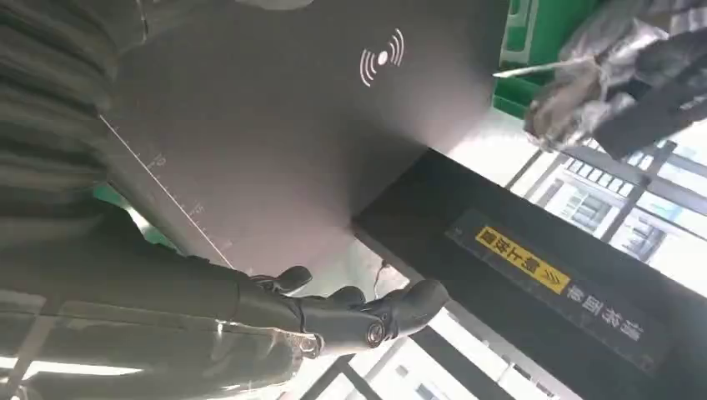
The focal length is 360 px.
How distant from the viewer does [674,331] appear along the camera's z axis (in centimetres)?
29.8

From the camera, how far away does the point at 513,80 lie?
0.52 metres

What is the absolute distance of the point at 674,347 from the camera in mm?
292

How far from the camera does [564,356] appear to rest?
0.984 ft

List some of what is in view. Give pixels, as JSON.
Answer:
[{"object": "silvery parcel", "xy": [584, 83]}]
